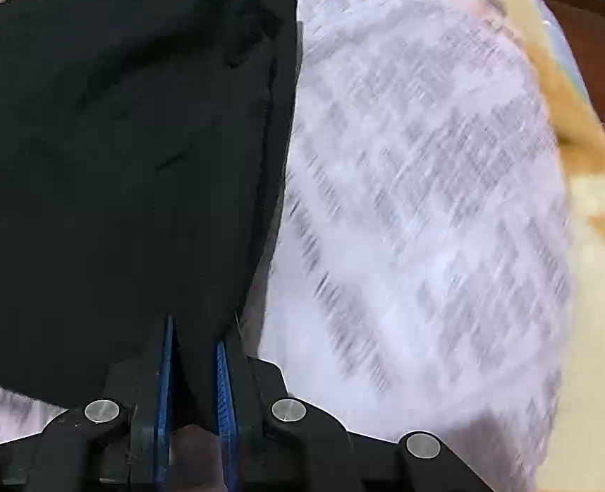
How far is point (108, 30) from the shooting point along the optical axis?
0.153m

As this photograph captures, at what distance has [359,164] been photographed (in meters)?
0.145

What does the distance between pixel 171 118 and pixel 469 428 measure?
14.1 centimetres

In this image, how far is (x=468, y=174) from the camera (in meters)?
0.139

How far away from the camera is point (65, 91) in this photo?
0.148 m

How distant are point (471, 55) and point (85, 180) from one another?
0.163m

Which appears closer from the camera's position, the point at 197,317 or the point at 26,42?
the point at 197,317

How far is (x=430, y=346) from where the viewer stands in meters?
0.119

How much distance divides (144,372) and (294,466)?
37 mm

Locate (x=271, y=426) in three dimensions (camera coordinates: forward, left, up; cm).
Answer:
(7.4, 0.4, -3.3)

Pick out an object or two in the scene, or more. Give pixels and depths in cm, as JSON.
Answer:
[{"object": "blanket", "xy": [447, 192], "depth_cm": 13.7}, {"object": "black garment", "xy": [59, 164], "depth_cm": 14.0}]

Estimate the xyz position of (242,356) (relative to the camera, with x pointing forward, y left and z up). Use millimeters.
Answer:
(96, 13, -25)

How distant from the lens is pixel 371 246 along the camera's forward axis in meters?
0.134

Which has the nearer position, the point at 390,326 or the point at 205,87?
the point at 390,326

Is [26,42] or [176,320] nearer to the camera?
[176,320]

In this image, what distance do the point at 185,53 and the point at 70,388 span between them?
13.1 cm

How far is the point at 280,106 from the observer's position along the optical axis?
0.508ft

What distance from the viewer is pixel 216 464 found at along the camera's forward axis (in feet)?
0.357
